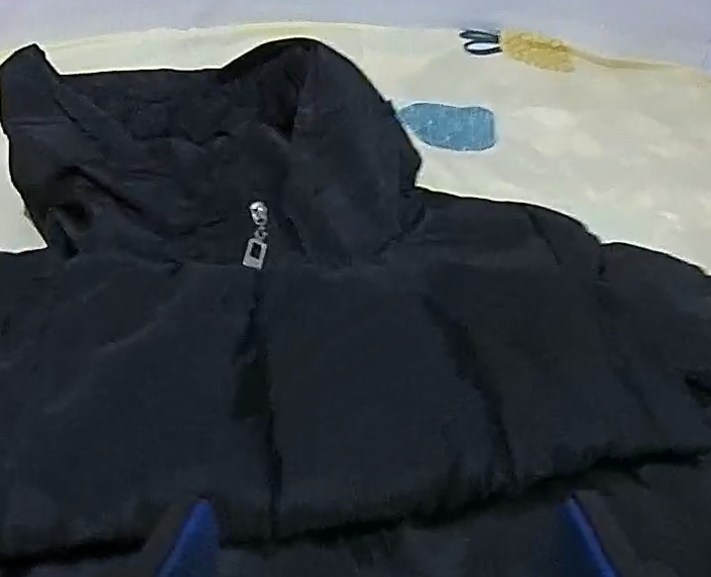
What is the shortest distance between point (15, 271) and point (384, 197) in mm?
201

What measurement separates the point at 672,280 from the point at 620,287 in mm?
44

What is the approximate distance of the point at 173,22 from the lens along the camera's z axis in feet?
2.23

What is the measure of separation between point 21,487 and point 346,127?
0.28 meters

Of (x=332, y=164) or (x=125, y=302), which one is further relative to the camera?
(x=332, y=164)

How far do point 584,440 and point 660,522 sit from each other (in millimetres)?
48

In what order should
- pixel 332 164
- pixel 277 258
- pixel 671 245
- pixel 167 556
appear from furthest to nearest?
pixel 671 245 > pixel 332 164 > pixel 277 258 > pixel 167 556

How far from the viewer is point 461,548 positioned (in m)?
0.20

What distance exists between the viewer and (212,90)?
468 mm

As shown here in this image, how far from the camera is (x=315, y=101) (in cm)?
39.2

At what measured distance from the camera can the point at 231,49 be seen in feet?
2.15

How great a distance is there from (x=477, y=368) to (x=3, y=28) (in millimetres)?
689

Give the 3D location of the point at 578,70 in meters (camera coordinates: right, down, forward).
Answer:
(0.292, -0.295, 0.761)

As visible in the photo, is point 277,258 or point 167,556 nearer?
point 167,556

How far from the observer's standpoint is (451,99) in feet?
2.07

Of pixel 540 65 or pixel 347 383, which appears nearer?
pixel 347 383

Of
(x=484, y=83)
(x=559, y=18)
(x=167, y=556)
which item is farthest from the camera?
(x=559, y=18)

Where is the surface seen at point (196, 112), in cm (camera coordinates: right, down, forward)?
(-12.2, -13.6, 45.8)

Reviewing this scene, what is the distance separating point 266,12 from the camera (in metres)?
0.70

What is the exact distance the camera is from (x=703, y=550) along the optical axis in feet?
0.69

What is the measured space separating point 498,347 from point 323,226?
0.12 meters

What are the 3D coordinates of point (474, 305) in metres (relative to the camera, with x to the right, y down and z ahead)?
(0.058, 0.008, 0.304)

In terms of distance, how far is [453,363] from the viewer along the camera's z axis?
0.886 feet
